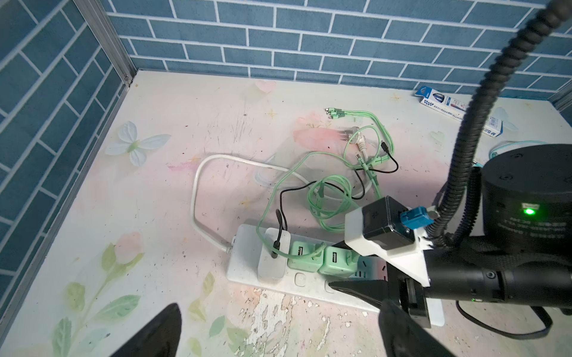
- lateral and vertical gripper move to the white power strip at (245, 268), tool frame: left 4.6 centimetres, then down 13.4 centimetres
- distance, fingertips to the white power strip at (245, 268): 21.1 centimetres
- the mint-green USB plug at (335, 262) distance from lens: 24.6 centimetres
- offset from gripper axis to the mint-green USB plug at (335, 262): right 7.3 centimetres, then down 9.2 centimetres
